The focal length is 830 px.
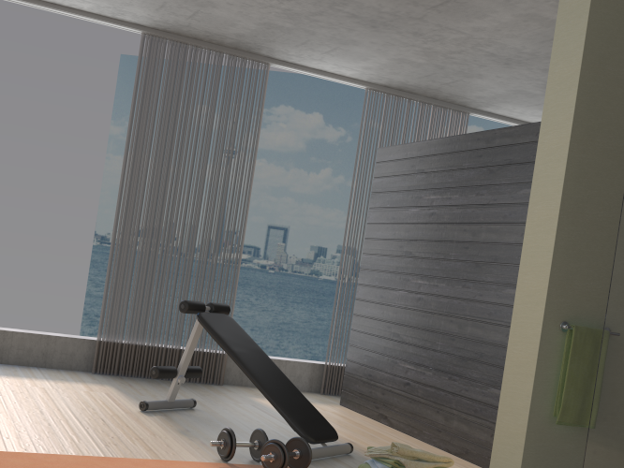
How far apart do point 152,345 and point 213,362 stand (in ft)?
1.78

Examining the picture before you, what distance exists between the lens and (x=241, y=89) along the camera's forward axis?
22.7 feet

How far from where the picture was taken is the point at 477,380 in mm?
5320

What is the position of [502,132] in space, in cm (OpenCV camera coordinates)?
(122, -65, 551)

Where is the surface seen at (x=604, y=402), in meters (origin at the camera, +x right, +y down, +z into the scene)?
(1.12, 0.65, 3.27)

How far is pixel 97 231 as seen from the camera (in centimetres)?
3698

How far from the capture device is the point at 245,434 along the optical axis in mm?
4978

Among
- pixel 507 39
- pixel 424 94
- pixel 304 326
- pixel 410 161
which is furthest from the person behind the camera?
pixel 304 326

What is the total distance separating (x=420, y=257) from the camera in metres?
6.14

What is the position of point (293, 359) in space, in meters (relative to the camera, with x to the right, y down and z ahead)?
(-0.16, 1.12, 7.34)

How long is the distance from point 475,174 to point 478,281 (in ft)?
2.41

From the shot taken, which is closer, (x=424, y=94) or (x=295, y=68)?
(x=295, y=68)

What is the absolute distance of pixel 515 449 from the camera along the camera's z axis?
11.9 ft

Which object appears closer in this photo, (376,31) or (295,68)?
(376,31)

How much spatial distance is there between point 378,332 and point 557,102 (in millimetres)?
3089

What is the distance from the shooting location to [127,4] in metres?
5.99

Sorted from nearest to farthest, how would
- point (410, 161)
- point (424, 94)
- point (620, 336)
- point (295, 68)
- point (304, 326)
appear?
point (620, 336) < point (410, 161) < point (295, 68) < point (424, 94) < point (304, 326)

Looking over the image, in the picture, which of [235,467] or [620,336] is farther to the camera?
[235,467]

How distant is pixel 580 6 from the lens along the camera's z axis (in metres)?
3.73

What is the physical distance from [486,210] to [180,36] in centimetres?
283

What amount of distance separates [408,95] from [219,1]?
242 centimetres

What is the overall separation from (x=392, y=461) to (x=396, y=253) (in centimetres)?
246

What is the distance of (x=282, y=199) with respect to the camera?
1436 inches
